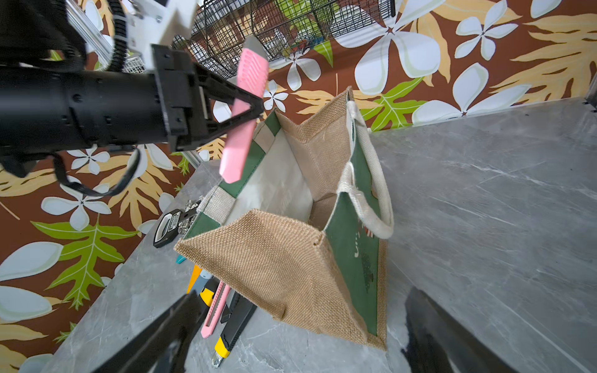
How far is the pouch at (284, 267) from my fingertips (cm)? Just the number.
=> 13.4
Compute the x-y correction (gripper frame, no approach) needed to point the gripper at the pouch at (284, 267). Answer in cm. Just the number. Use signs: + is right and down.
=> -1.5, 8.5
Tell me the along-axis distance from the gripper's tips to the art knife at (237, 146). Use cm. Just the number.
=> 16.1
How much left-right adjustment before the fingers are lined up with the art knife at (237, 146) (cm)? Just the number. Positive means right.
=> -6.8
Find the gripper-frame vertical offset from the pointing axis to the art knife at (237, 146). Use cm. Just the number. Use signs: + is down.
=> -2.1
